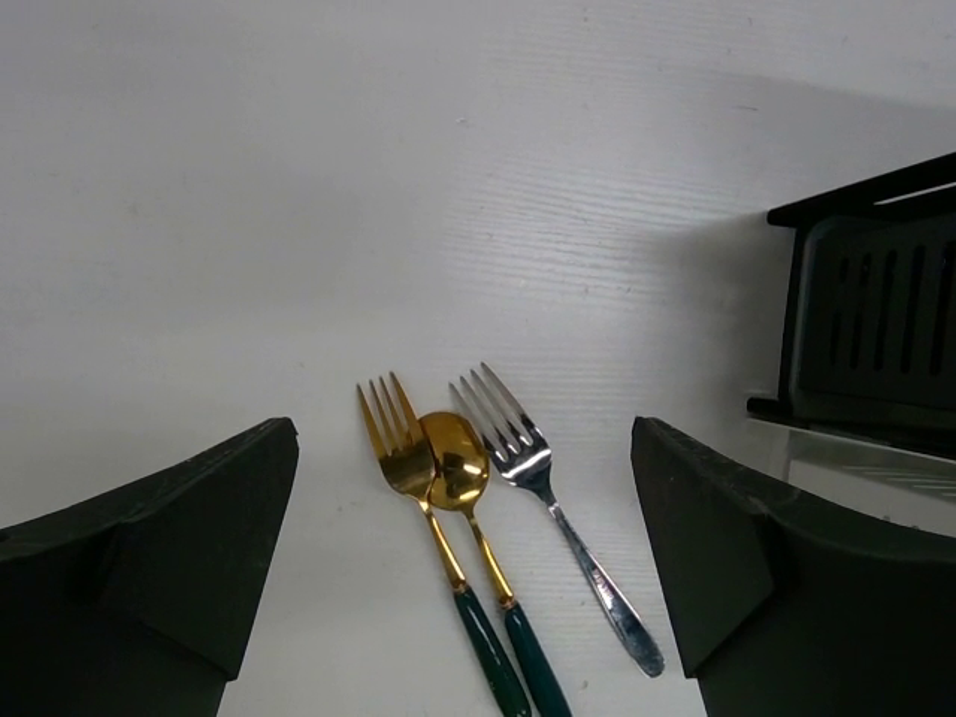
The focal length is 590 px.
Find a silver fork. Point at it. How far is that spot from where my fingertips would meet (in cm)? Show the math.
Where the fingertips would meet: pixel (459, 430), depth ≈ 14.9 cm
Silver fork: pixel (519, 454), depth ≈ 28.3 cm
Ahead = object depth - fingertip depth = 28.3 - 14.9 = 13.4 cm
Right of the fingertips ≈ 2.4 cm
Down from the fingertips ≈ 2.6 cm
Distance = sqrt(ahead^2 + right^2 + down^2) = sqrt(13.4^2 + 2.4^2 + 2.6^2) = 13.9 cm
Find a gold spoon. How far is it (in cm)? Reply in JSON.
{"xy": [463, 469], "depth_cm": 27.6}
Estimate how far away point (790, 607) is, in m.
0.07
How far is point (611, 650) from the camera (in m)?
0.30
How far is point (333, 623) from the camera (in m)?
0.28
